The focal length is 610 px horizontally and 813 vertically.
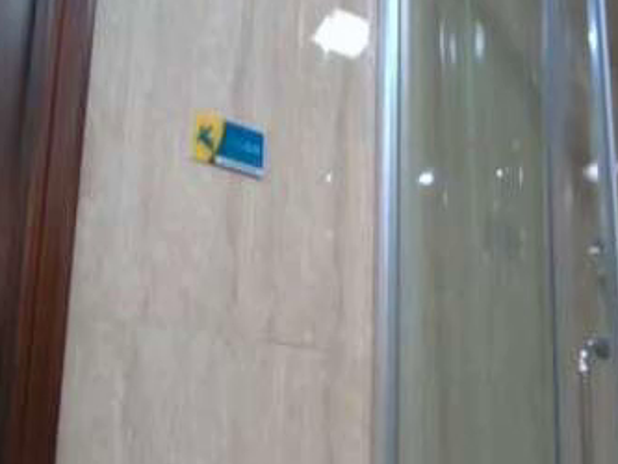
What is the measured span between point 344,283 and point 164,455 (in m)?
0.38

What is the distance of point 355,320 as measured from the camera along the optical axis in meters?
1.08

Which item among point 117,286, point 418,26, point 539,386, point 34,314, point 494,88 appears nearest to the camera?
point 539,386

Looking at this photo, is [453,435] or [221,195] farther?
[221,195]

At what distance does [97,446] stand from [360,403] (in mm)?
431

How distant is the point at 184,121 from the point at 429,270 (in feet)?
1.51

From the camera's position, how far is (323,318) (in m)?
1.06

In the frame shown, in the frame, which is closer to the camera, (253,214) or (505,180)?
(505,180)

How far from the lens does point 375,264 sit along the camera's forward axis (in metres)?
1.12

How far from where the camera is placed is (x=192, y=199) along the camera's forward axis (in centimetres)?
99.5

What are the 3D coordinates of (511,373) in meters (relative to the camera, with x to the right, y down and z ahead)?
(0.293, 0.152, 0.832)

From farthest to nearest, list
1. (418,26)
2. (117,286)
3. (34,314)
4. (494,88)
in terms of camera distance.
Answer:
(418,26), (494,88), (117,286), (34,314)

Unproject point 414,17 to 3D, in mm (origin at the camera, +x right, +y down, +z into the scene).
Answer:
(218, -322, 1235)

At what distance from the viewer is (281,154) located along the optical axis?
108.4 cm

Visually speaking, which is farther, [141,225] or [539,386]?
[141,225]

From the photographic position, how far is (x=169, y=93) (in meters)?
1.01

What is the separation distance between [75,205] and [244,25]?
38.2 centimetres

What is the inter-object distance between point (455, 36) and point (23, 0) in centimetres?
72.6

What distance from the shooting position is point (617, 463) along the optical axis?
0.67 m

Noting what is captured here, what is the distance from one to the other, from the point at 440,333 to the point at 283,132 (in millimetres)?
381

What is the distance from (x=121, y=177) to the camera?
0.95 meters

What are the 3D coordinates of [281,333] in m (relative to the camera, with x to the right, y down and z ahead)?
(-0.043, 0.127, 1.015)

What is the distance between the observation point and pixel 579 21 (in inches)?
32.92
